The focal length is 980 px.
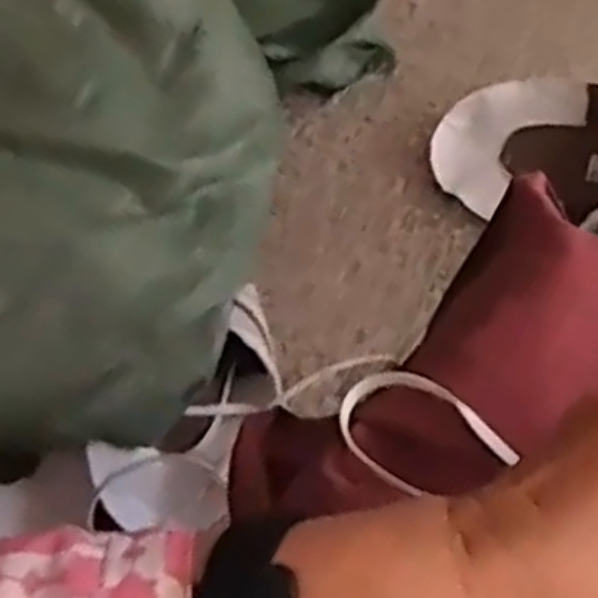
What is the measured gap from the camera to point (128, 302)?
814mm

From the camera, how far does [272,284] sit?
3.251ft

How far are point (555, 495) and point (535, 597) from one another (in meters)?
0.03

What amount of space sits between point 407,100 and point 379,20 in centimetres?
12.1

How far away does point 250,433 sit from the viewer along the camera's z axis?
508mm

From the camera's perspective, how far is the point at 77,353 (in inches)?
31.87

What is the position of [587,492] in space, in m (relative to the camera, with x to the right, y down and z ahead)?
(0.087, 0.058, 0.298)

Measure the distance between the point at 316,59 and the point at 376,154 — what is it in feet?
0.41

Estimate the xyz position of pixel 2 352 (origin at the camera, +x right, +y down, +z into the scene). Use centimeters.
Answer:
(-22.1, 3.6, 80.8)

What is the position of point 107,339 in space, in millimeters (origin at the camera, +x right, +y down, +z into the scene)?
(-145, 28, 810)

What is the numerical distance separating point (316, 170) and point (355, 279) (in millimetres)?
143

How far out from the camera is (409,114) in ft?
3.42

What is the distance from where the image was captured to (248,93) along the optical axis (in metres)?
0.91

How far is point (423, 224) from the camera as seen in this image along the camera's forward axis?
38.71 inches

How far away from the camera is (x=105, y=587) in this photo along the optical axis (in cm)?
31.8

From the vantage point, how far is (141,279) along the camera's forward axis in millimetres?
819

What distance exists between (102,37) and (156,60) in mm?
52
